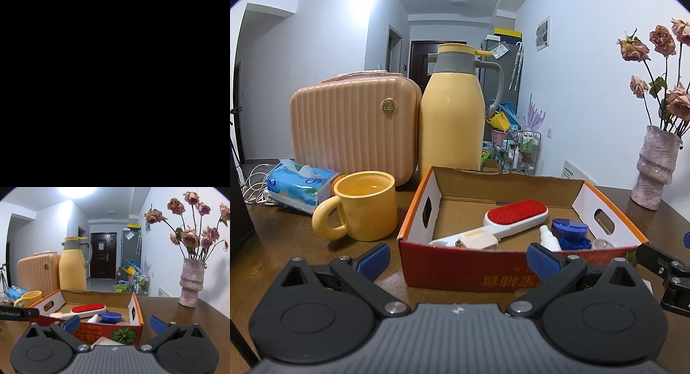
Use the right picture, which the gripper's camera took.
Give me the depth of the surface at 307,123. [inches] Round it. 14in.
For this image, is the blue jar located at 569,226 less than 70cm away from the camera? Yes.
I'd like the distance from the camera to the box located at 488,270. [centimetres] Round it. 21cm.
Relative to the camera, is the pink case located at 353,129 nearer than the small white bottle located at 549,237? No.
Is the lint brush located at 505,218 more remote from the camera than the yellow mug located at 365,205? Yes.
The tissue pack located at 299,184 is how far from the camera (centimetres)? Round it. 31cm.
